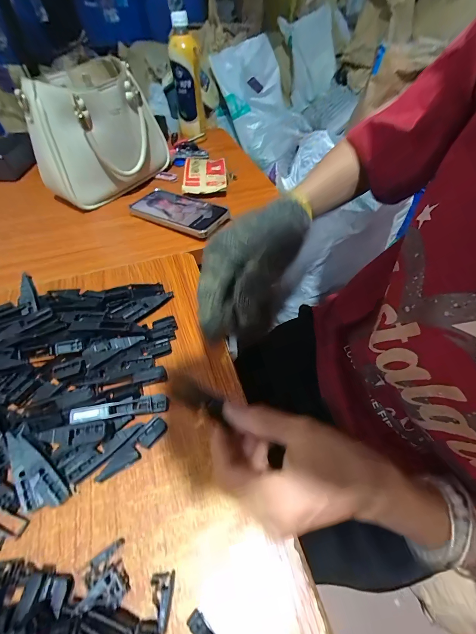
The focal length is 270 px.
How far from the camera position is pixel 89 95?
1.278 ft

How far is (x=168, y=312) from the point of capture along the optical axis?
1.143ft

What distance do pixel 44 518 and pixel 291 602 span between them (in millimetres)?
195

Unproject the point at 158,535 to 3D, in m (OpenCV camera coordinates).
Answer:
(-0.060, 0.167, 0.209)

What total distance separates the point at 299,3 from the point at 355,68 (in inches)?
27.76

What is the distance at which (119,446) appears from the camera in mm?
237

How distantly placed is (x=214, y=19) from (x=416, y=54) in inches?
40.81

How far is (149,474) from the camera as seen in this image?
233mm

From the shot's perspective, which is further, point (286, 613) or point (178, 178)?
point (178, 178)

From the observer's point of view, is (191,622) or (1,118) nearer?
(191,622)

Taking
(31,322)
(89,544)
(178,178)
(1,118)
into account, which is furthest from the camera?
(1,118)

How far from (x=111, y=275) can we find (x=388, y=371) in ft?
1.17

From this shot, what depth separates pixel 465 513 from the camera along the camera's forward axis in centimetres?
18.1

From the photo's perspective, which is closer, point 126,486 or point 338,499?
point 338,499

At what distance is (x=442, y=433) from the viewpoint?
20.4 centimetres

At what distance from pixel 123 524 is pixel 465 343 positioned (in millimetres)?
276

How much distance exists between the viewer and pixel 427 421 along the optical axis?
21.0 cm

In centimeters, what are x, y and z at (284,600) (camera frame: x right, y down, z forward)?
(3.2, 19.5, 18.7)

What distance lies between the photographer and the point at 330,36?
1769 millimetres

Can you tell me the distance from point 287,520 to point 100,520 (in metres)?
0.16

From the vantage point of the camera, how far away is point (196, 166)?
0.54 meters

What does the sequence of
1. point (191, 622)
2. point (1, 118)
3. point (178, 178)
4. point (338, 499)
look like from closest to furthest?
point (338, 499), point (191, 622), point (178, 178), point (1, 118)

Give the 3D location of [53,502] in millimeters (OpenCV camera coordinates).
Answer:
(-143, 145, 212)
